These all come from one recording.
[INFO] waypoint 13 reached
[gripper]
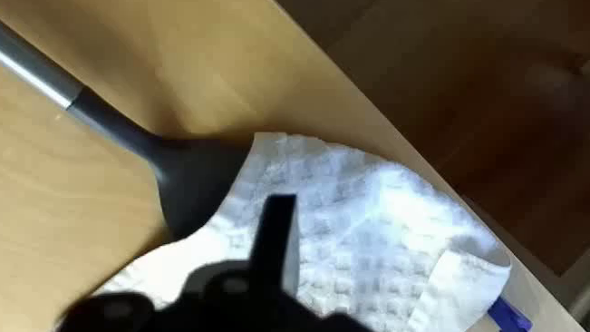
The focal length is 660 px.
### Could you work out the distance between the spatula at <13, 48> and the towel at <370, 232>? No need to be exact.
About 26 centimeters

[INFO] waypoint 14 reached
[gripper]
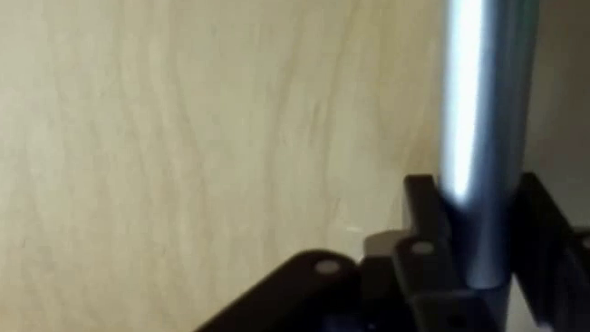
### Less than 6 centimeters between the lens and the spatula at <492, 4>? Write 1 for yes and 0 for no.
0

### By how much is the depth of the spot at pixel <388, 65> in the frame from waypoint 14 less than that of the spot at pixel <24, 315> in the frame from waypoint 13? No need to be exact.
31 centimeters

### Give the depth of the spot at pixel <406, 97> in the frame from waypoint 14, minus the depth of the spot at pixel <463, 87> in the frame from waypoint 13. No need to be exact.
-113 centimeters

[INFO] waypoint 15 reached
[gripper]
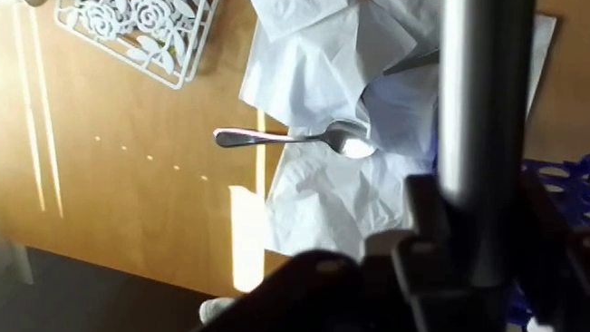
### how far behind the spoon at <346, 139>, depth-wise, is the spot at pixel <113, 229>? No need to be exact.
About 21 centimeters

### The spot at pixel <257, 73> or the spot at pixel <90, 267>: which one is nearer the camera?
The spot at pixel <257, 73>

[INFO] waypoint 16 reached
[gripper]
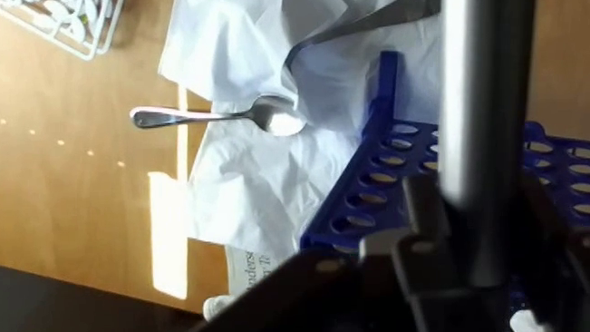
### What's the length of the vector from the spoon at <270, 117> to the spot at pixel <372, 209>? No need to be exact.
About 22 centimeters

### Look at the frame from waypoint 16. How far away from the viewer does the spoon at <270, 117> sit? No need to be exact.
About 62 centimeters

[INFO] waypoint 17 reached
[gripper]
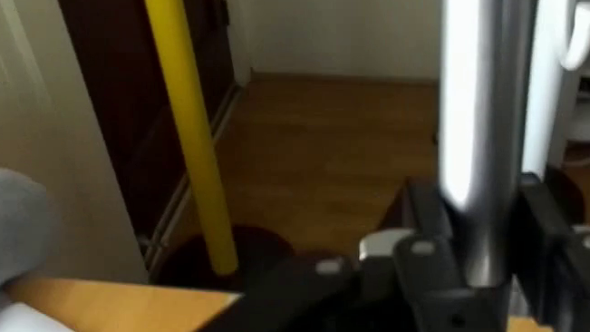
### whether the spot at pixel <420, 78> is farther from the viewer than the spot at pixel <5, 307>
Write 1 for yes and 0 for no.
1

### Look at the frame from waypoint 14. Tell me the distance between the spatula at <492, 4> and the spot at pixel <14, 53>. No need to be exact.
About 12 centimeters

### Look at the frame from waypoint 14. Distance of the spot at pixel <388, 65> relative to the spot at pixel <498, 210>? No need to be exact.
About 5 centimeters

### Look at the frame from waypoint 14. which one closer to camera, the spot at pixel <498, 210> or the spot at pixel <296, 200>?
The spot at pixel <498, 210>

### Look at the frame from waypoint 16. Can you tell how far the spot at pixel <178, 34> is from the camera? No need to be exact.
About 63 centimeters

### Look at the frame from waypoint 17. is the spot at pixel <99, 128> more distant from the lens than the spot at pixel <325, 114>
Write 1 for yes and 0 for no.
0

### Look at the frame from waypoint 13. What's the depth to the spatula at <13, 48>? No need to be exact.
About 39 centimeters

